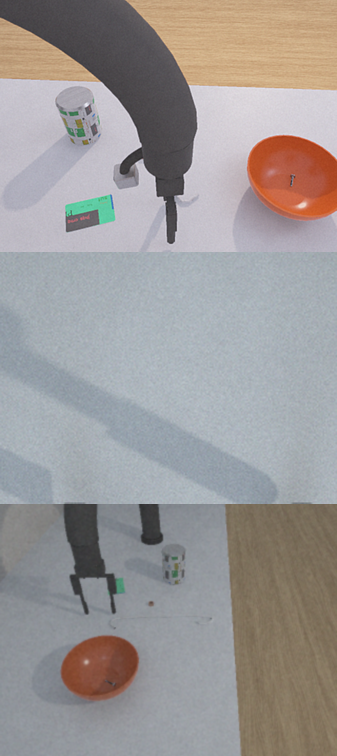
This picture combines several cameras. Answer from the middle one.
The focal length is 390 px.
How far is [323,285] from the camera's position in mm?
131

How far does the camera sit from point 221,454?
0.137 m

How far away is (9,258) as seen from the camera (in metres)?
0.139

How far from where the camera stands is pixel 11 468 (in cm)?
14.3

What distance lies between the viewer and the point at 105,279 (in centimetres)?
13.7

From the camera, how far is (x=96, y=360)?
0.138 metres

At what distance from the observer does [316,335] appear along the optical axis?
132 mm

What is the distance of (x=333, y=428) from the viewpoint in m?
0.133
